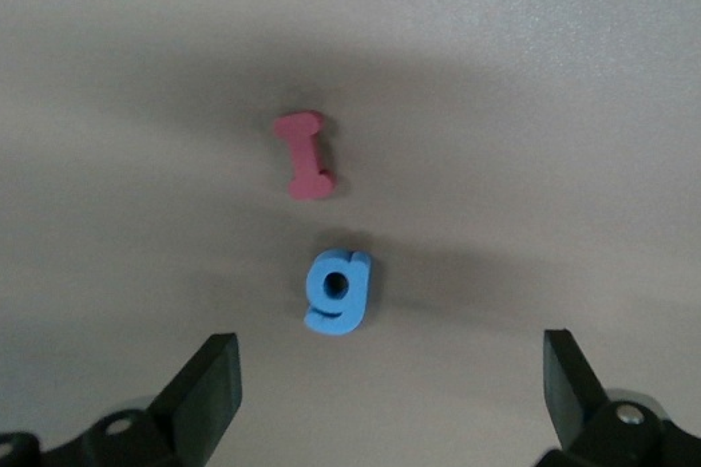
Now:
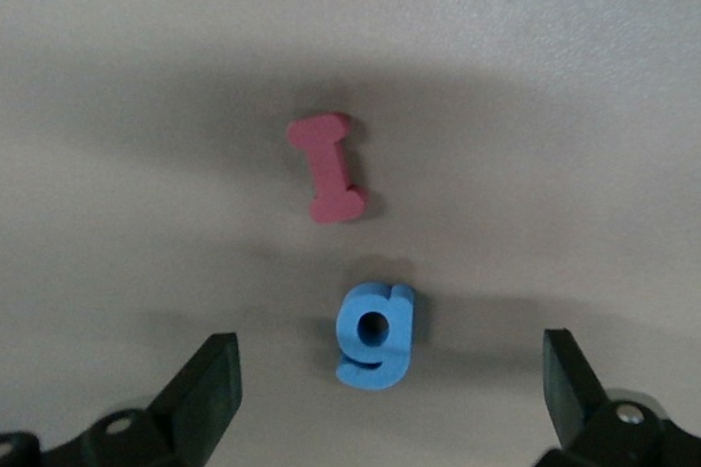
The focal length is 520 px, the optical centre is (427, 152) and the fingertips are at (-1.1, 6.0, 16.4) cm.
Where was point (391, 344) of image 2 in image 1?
[350, 297]
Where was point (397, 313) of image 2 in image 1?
[356, 274]
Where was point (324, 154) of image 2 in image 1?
[301, 144]
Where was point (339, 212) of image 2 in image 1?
[311, 191]
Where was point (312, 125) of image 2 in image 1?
[292, 120]
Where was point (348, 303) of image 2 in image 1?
[316, 264]
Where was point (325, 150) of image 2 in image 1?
[302, 141]
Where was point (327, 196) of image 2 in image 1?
[302, 178]
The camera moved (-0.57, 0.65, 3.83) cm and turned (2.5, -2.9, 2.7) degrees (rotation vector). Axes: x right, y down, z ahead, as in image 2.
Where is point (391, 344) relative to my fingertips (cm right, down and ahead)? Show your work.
In image 1: (350, 297)
Lens distortion: small
With the camera's turn undone = (350, 297) rotated by (-2.5, 2.9, -2.7) degrees = (383, 324)
Parallax in y = 324 - 344 = -20 px
Pixels from centre = 324 - 152 = 172 px
Depth = (focal length * move down - pixels from centre * move ahead) / parallax = (520 * 0.65 - 172 * 3.83) / (-20) = (338 - 658.76) / (-20) = -320.76 / (-20) = 16.0 cm
Right of the camera = (x - centre x) * depth / focal length = (391 - 427) * 16.0 / 520 = -1.1 cm
Down from the camera = (y - centre y) * depth / focal length = (344 - 152) * 16.0 / 520 = 5.9 cm
From the fingertips = (right, down, depth) - fingertips = (-1.1, 5.9, 16.0) - (-1.1, 6.0, 16.4) = (0.0, -0.1, -0.4) cm
Would the fingertips close on that exact spot? yes
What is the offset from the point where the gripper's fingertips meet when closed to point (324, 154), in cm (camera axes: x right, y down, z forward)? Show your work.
In image 1: (301, 144)
Lens distortion: small
With the camera's turn undone = (301, 144) rotated by (-2.5, 2.9, -2.7) degrees = (329, 172)
Parallax in y = 172 - 154 = 18 px
Pixels from centre = 172 - 152 = 20 px
Depth = (focal length * move down - pixels from centre * move ahead) / parallax = (520 * 0.65 - 20 * 3.83) / 18 = (338 - 76.6) / 18 = 261.4 / 18 = 14.5 cm
Right of the camera = (x - centre x) * depth / focal length = (324 - 427) * 14.5 / 520 = -2.9 cm
Down from the camera = (y - centre y) * depth / focal length = (154 - 152) * 14.5 / 520 = 0.1 cm
From the fingertips = (right, down, depth) - fingertips = (-2.9, 0.1, 14.5) - (-1.1, 6.0, 16.4) = (-1.8, -5.9, -1.9) cm
Would the fingertips close on that exact spot? no
